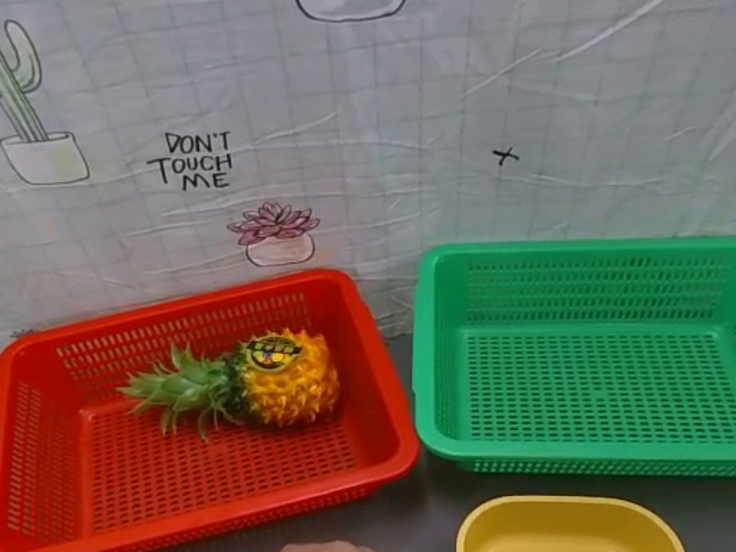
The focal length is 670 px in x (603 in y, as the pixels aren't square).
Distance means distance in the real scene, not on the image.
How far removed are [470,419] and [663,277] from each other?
25.6cm

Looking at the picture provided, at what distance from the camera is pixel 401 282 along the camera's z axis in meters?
0.710

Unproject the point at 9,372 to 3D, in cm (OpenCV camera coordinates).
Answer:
(-33.2, 9.9, 60.7)

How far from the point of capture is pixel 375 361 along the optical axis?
1.951ft

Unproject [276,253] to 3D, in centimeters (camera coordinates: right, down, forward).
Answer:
(-9.1, -2.4, 67.2)

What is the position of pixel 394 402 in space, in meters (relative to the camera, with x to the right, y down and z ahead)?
(0.022, 0.117, 0.555)

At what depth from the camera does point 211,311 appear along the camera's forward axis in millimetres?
684

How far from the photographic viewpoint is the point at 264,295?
688 millimetres

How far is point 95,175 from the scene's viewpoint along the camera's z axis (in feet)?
1.886

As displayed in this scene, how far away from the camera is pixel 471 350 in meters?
0.711

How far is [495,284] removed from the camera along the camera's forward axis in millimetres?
713

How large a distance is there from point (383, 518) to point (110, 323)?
0.345m

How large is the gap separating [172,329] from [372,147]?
281 millimetres

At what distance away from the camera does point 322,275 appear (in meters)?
0.670

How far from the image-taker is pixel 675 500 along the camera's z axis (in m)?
0.597
